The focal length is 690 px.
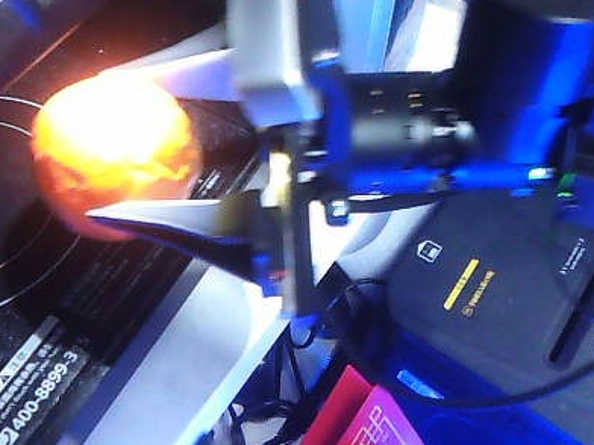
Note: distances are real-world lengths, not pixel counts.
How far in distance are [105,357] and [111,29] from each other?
9.25 inches

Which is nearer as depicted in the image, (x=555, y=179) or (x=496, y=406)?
(x=555, y=179)

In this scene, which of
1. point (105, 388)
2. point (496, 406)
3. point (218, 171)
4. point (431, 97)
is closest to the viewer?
point (431, 97)

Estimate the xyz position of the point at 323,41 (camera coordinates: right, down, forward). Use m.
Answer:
(0.009, -0.060, 0.223)

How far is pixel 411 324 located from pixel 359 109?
423 mm

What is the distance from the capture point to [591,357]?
2.170 ft

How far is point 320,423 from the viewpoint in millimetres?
625

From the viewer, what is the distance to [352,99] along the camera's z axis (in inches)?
11.22

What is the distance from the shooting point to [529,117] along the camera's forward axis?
268 mm

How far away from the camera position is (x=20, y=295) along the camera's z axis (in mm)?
357

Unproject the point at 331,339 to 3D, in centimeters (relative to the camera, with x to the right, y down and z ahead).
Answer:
(4.0, 13.9, 82.9)

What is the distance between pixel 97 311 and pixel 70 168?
0.096 metres

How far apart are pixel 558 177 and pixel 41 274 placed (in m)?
0.260

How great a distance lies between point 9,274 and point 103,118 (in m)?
0.124

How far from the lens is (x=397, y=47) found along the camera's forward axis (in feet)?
1.504

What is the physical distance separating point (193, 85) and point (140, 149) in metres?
0.041

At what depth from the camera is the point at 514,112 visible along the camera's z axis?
0.878 ft

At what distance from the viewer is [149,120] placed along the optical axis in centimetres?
29.3

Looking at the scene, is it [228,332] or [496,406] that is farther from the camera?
[496,406]

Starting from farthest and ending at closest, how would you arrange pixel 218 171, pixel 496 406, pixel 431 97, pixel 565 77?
pixel 496 406 → pixel 218 171 → pixel 431 97 → pixel 565 77

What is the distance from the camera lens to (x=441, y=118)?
0.938 feet

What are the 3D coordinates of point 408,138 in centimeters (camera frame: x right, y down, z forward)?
(4.6, -3.5, 28.5)

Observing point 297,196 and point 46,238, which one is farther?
point 46,238
